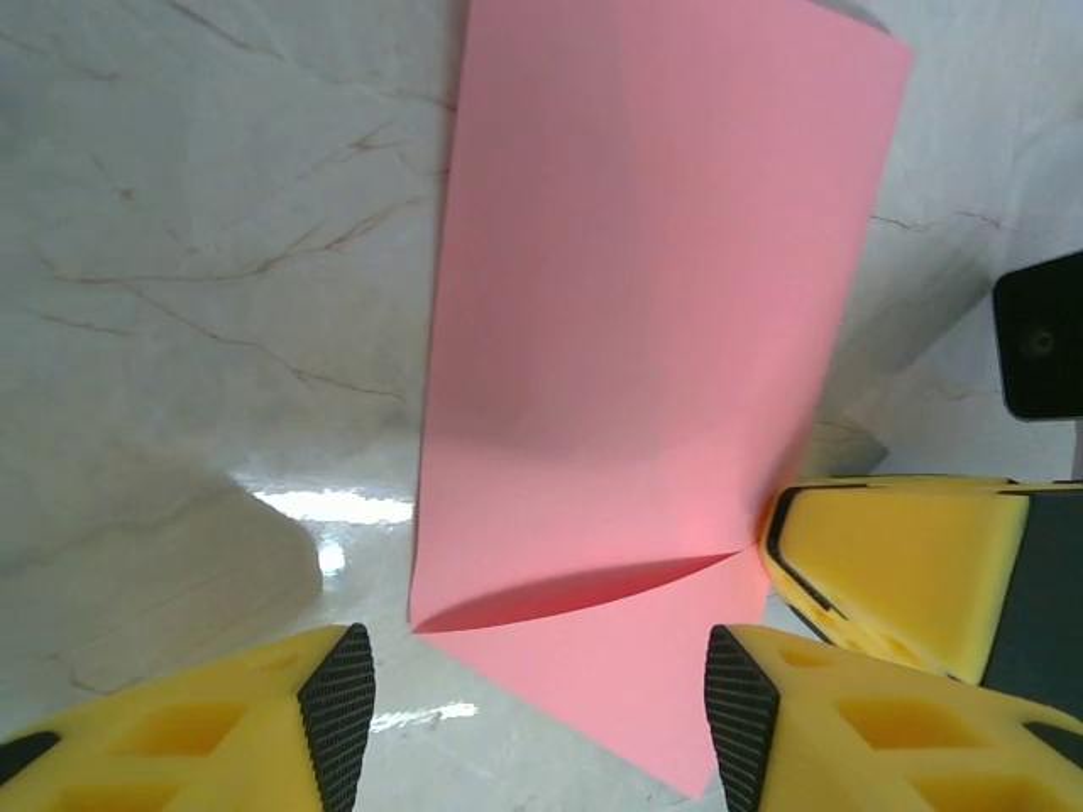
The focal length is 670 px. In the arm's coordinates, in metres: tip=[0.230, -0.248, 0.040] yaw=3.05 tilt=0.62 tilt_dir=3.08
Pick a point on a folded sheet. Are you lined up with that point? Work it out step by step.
Folded sheet: pixel (643, 337)
Going straight down, the gripper lands at: (449, 568)
Gap right in the image ≈ 0.039 m
Gap up in the image ≈ 0.033 m
Image right, in the arm's axes = (cos(yaw), sin(yaw)) = (cos(3.05), sin(3.05)) = (-0.996, 0.091)
Image up, in the arm's axes = (-sin(yaw), cos(yaw)) = (-0.091, -0.996)
Move = gap right × image right + gap up × image up = 0.039 × (-0.996, 0.091) + 0.033 × (-0.091, -0.996) = (-0.042, -0.029) m
Goal = tip + move = (0.230, -0.248) + (-0.042, -0.029) = (0.188, -0.277) m
Length of the move = √((-0.042)² + (-0.029)²) = 0.051 m
Lined up (within 0.02 m)? 0.051 ≥ 0.02, so no
